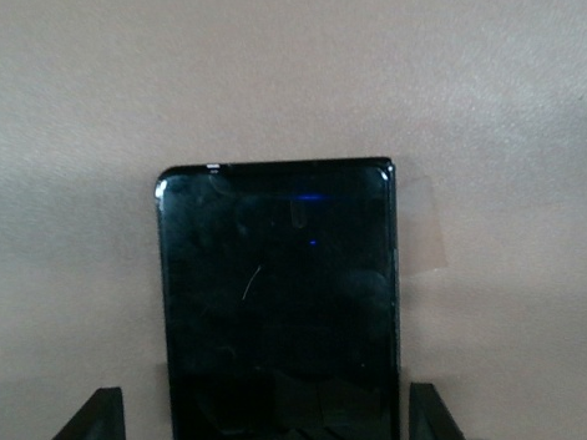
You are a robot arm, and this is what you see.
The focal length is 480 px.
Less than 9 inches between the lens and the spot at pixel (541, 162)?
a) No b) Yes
b
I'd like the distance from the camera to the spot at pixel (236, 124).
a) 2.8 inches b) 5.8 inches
b
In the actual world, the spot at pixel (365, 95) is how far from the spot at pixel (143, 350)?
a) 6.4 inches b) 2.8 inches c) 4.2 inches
c
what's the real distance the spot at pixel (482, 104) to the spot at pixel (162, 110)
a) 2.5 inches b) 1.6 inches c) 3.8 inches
c
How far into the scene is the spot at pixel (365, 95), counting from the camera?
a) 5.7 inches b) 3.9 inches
a
